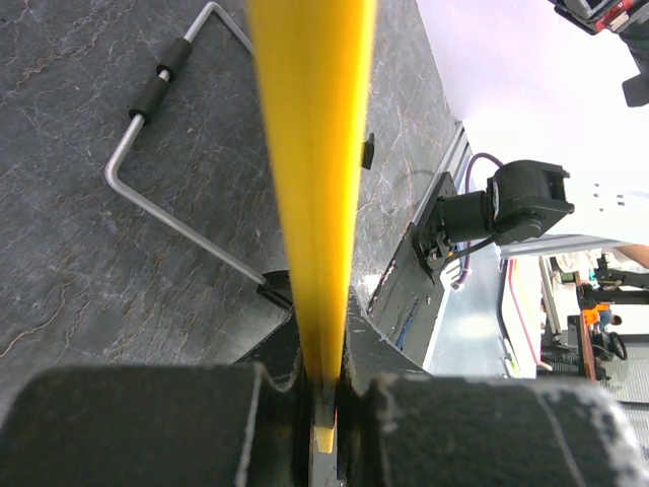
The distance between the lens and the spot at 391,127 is 0.474m.
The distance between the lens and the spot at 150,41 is 0.211m.
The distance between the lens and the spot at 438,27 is 0.673m.
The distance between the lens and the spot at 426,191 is 0.541m.
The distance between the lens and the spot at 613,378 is 3.655m.
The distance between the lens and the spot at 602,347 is 3.549m.
